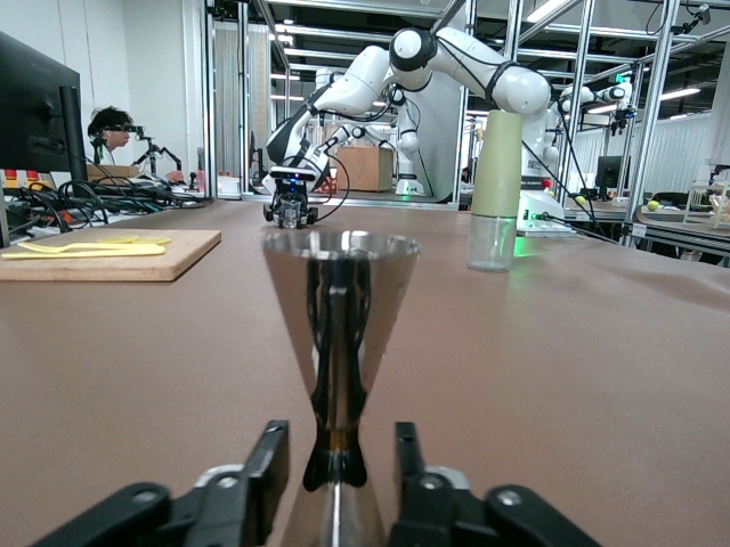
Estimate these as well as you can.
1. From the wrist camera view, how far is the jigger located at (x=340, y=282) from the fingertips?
Approximately 8.2 centimeters
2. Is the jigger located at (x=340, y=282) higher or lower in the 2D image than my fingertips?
Higher
